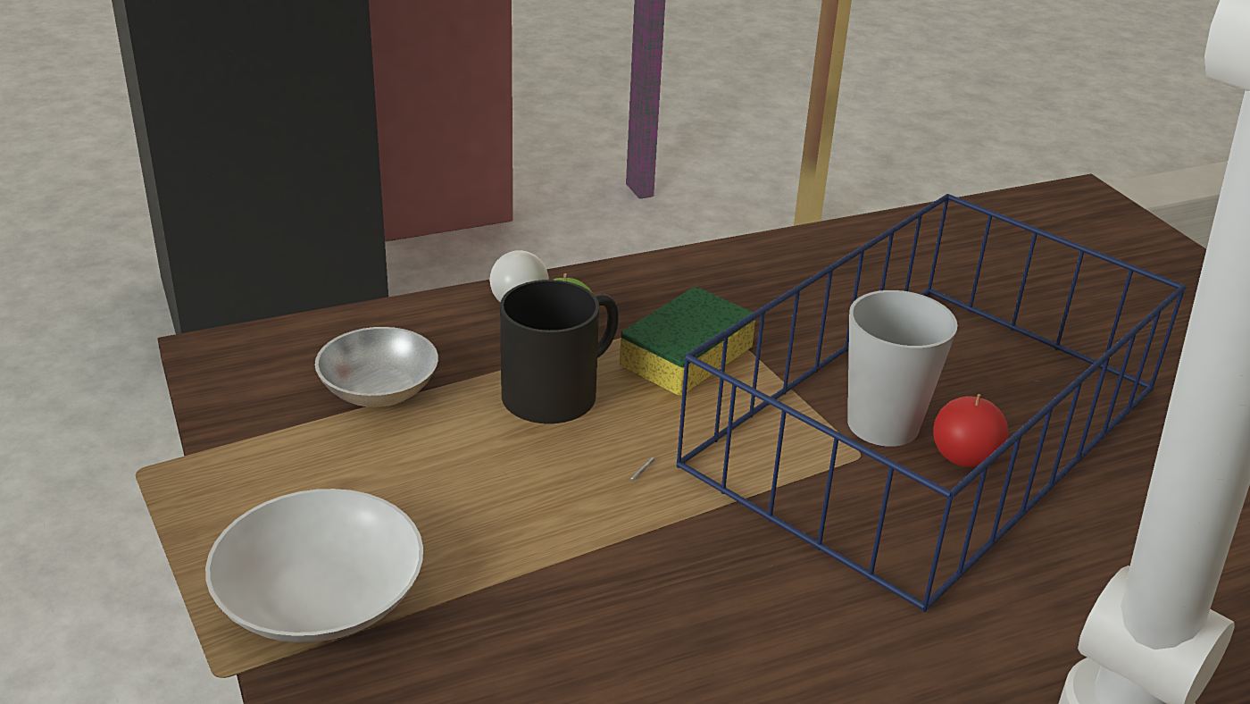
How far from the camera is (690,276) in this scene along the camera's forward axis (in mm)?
1369

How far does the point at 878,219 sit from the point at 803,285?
0.38m

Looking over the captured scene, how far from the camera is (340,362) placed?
118.9 cm

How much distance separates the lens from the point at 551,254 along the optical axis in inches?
123.42

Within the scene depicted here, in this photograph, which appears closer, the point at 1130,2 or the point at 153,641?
the point at 153,641

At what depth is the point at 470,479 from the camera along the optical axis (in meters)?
1.08

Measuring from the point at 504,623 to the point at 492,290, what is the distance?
1.378 feet

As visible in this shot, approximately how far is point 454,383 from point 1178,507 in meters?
0.65

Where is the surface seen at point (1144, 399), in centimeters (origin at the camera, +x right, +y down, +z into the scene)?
(47.4, 4.4, 122.0)

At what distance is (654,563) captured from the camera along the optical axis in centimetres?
101.4

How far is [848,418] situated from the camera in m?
1.16

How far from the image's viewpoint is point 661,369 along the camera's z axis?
1191 mm

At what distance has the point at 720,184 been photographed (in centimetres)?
347.0

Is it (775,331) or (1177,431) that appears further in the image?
(775,331)

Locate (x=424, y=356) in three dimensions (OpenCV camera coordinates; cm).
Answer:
(-17.9, 0.4, 119.2)

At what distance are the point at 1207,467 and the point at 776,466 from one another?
37.7 centimetres

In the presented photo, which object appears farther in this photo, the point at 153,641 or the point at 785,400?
the point at 153,641

